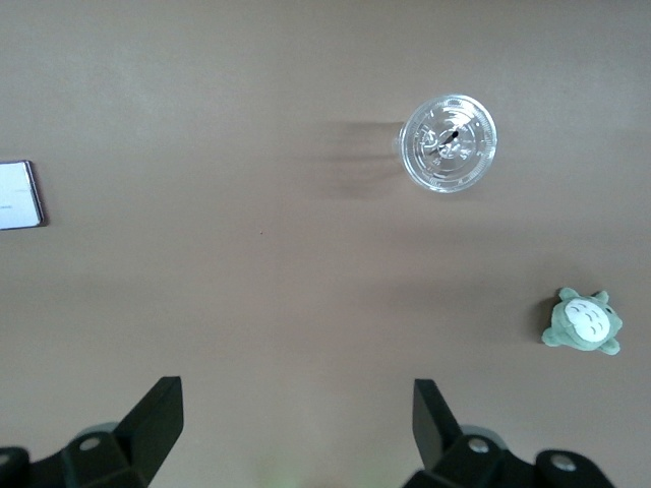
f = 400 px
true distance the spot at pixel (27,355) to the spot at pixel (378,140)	60cm
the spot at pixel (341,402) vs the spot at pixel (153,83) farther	the spot at pixel (341,402)
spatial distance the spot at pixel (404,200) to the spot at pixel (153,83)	37cm
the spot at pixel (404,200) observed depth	56cm
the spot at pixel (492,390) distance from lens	64cm
